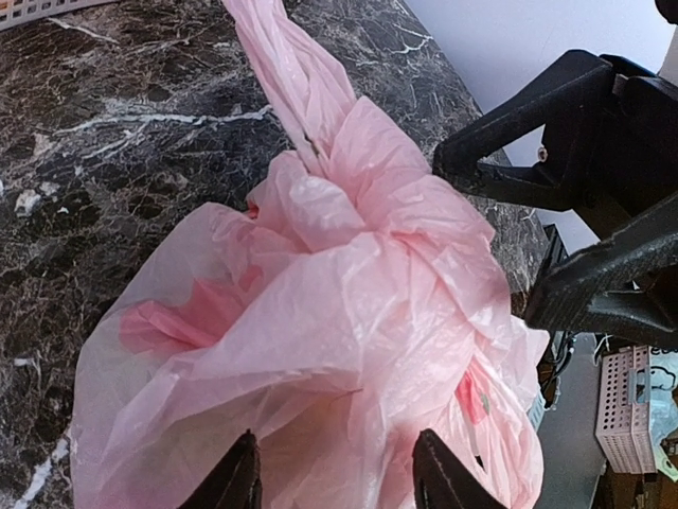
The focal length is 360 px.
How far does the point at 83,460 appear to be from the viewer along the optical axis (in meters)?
0.121

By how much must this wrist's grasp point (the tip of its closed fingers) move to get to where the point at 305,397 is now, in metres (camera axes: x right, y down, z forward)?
(-0.009, -0.015, 0.004)

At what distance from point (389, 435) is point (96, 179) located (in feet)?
0.628

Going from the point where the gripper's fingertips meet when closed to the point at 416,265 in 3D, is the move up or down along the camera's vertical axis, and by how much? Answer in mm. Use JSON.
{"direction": "up", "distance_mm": 51}

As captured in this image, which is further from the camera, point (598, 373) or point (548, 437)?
point (598, 373)

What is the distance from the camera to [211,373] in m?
0.097

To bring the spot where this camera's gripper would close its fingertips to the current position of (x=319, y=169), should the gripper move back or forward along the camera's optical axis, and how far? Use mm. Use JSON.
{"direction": "forward", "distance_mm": 22}

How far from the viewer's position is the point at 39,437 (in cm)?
11.9

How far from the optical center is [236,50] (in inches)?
10.20

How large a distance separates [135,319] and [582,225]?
2.402ft

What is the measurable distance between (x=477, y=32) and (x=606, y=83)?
0.575 meters

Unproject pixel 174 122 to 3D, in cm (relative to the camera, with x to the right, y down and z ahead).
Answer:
(-10.1, -8.6, 21.1)

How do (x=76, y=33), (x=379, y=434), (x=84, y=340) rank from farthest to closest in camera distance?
(x=76, y=33) > (x=84, y=340) > (x=379, y=434)

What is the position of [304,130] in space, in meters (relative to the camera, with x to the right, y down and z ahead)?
(-0.008, -0.040, 0.112)

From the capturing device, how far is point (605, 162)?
0.369 ft

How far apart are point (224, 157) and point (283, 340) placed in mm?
169

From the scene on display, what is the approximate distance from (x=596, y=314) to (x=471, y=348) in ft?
0.148

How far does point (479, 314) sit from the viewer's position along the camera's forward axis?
106 millimetres

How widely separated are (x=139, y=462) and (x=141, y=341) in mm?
54

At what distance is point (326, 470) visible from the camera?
3.48 inches

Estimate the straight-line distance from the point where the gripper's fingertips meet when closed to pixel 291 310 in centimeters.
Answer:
4.2

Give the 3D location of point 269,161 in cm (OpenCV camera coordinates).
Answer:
(-4.2, -6.6, 24.8)

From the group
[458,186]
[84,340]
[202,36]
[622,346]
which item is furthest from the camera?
[622,346]

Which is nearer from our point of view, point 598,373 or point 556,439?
point 556,439

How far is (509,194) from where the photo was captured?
121mm

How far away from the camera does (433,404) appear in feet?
0.324

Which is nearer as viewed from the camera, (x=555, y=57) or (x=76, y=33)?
(x=76, y=33)
